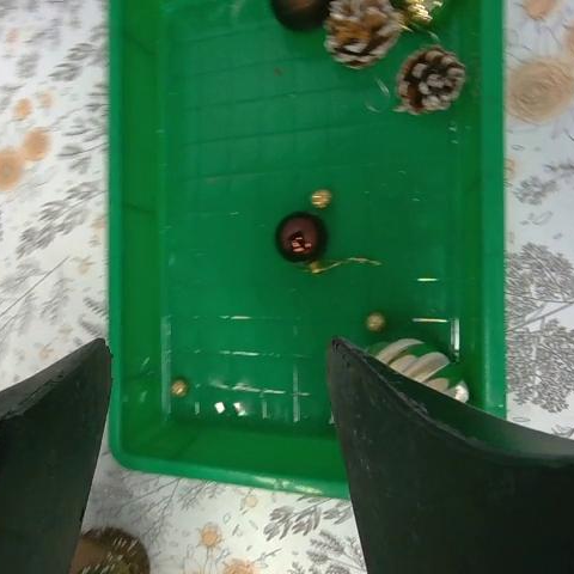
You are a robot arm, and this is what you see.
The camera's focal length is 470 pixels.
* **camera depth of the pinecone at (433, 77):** 28 centimeters
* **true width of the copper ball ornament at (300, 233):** 3 centimeters
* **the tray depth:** 36 centimeters
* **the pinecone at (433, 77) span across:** 4 centimeters
